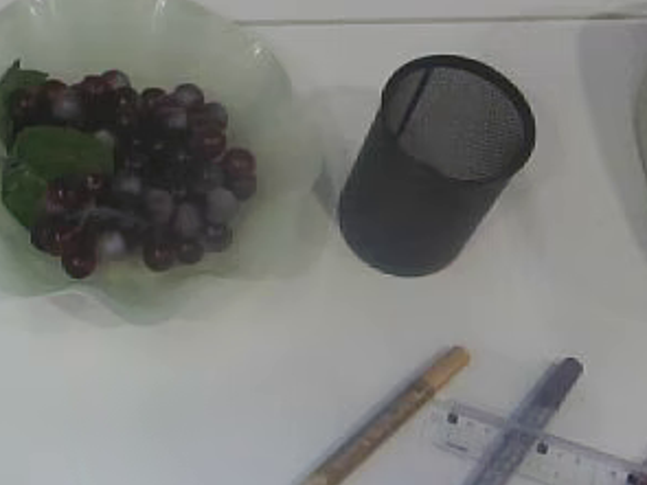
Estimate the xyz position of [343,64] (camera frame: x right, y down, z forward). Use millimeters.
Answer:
(12, -114, 709)

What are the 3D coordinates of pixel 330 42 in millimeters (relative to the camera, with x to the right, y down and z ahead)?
(4, -130, 716)

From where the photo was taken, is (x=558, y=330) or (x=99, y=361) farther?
(x=558, y=330)

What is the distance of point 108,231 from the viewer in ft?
1.80

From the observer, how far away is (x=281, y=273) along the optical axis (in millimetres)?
623

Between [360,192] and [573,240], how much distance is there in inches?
5.89

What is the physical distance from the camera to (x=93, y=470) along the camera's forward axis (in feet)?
1.77

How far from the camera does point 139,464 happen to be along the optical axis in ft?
1.80

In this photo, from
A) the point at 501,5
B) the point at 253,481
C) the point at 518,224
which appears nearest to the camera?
the point at 253,481

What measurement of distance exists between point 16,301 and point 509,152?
278 millimetres

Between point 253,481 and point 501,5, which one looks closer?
point 253,481

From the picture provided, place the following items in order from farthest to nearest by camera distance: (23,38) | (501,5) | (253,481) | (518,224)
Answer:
(501,5)
(518,224)
(23,38)
(253,481)

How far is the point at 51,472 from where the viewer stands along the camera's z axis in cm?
53.4

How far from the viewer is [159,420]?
1.843 ft

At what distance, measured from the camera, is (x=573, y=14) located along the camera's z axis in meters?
0.77

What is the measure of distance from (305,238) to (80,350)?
0.495ft

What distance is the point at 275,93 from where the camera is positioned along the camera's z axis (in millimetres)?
620

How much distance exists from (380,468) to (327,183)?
180mm

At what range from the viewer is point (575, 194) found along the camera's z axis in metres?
0.70

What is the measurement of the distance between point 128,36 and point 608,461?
364 millimetres

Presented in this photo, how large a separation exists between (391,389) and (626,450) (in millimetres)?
134

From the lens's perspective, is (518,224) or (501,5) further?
(501,5)

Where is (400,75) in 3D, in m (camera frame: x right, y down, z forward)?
(0.040, -0.087, 0.582)
